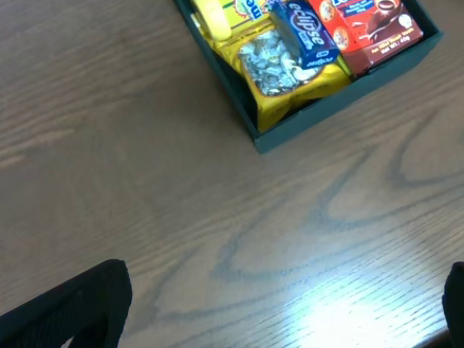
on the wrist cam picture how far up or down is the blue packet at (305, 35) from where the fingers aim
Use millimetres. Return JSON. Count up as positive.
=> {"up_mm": 33}
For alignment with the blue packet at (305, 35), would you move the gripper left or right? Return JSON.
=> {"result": "right"}
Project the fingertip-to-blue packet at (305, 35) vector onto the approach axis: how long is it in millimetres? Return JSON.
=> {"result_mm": 280}
